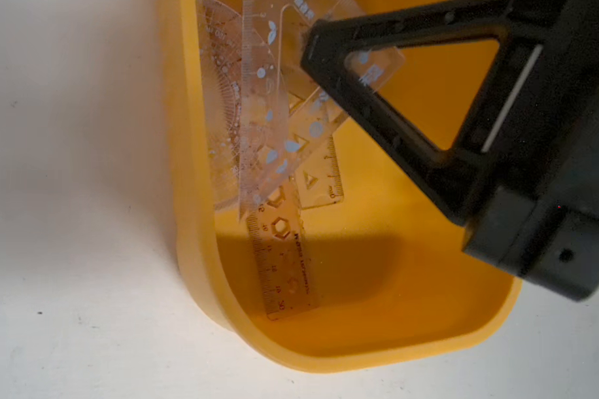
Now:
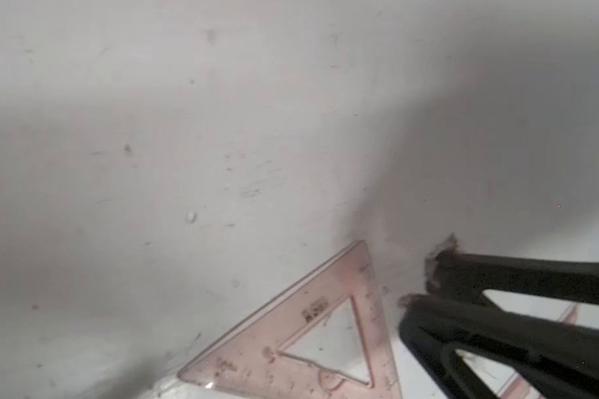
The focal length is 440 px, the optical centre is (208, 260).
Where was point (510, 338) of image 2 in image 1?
moved
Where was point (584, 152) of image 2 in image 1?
out of view
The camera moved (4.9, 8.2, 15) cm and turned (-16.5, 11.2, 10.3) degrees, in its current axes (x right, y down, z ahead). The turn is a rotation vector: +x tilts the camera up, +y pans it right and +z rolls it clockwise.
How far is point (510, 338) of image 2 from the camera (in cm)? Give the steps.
Match in image 1: it moved, so can't triangulate
Depth: about 12.9 cm
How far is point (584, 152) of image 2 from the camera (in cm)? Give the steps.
Match in image 1: out of view, so can't triangulate
Depth: about 27.6 cm
